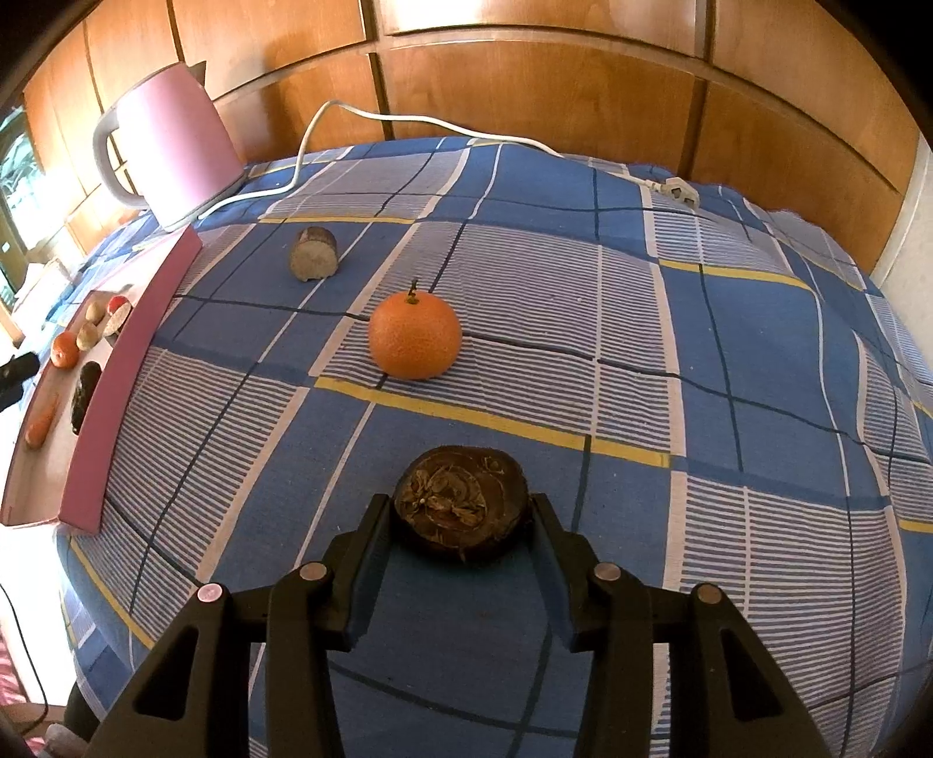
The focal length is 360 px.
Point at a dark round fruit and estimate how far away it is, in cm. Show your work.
Location: (462, 502)
Edges: (392, 498), (527, 508)
Apparent size = sqrt((527 - 392)^2 + (508 - 498)^2) = 135 px
Real size: about 4.2 cm
Distance from the camera = focal length * real size / apparent size = 360 * 4.2 / 135 = 11.2 cm
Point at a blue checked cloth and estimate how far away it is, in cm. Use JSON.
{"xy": [729, 327], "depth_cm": 17.1}
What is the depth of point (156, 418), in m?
0.155
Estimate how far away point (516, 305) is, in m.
0.185
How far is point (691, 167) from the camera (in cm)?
29.5
